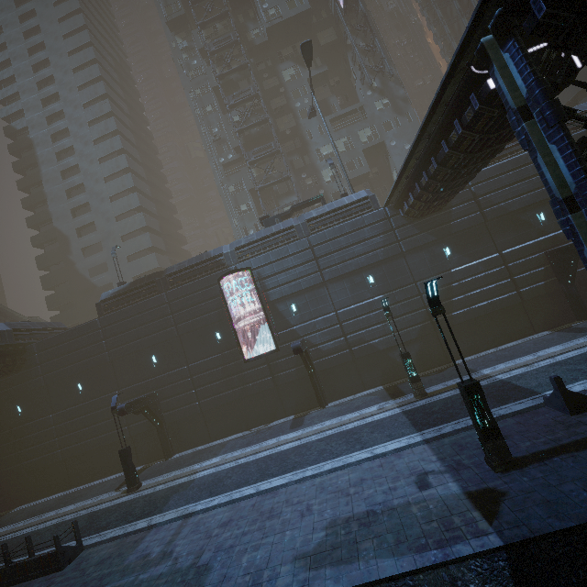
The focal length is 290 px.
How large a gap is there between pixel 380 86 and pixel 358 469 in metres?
42.8

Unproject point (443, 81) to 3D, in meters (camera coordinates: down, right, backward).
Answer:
(-7.42, 5.24, -10.26)

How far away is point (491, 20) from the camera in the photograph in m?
8.52

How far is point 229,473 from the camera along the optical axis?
48.6 ft

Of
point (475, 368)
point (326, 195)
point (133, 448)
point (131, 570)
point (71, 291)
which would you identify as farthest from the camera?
point (71, 291)

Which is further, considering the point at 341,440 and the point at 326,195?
the point at 326,195

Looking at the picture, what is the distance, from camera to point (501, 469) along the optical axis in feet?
26.7

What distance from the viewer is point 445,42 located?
49.0 meters

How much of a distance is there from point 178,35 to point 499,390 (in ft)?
184

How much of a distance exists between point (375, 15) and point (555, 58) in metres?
75.8

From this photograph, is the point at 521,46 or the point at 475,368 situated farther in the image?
the point at 475,368

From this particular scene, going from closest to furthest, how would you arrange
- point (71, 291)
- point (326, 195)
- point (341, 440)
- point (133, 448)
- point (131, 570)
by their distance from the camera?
1. point (131, 570)
2. point (341, 440)
3. point (133, 448)
4. point (326, 195)
5. point (71, 291)

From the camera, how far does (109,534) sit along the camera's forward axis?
12.9 meters

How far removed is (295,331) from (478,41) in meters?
17.3

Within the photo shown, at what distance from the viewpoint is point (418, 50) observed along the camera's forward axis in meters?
62.5

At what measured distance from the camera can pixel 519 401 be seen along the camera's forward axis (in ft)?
38.3

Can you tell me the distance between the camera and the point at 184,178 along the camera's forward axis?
72.1 m

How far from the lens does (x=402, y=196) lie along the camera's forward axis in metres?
19.2

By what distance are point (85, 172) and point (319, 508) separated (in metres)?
49.9

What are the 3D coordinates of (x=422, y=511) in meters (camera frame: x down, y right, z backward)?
(5.79, 3.42, -7.80)

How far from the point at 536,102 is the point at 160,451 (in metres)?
28.0

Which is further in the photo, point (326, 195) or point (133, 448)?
point (326, 195)

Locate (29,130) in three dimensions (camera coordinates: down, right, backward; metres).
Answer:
(-23.90, -38.72, -43.09)
